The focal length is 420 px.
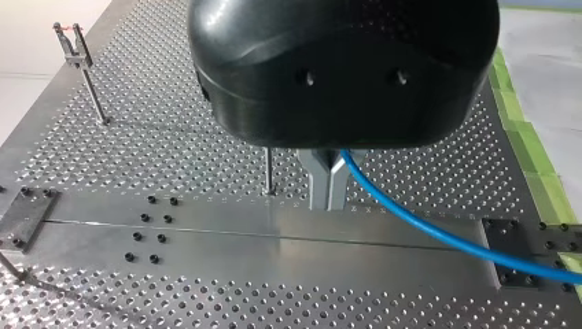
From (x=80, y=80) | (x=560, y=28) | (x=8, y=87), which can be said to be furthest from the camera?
(x=8, y=87)

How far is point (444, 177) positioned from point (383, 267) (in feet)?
0.620

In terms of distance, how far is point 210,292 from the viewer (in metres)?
0.485

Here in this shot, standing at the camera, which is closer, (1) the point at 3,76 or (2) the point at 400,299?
(2) the point at 400,299

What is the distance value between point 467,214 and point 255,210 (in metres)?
0.289

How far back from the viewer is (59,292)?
1.573 ft

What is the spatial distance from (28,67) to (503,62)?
1.889m

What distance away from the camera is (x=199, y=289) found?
0.486m

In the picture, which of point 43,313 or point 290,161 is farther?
point 290,161

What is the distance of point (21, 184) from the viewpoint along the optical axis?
0.584 meters

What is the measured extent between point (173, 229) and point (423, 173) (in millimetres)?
366

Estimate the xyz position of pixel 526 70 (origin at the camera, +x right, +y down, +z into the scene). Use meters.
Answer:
(0.454, -0.202, 0.820)

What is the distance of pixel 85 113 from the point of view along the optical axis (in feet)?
2.264

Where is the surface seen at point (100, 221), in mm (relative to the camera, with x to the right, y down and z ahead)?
(-253, 63, 547)

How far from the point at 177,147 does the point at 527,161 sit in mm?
541

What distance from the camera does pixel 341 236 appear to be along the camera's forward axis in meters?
0.542

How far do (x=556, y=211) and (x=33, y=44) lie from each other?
6.396 ft

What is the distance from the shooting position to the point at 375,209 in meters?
0.575

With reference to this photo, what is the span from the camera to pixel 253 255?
20.46 inches

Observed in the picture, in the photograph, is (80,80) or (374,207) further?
(80,80)

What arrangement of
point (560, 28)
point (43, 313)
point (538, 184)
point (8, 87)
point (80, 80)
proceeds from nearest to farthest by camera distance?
1. point (43, 313)
2. point (538, 184)
3. point (80, 80)
4. point (560, 28)
5. point (8, 87)

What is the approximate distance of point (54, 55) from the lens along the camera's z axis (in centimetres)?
177.9

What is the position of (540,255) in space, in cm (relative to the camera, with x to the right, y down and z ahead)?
(31.2, 10.5, 53.3)
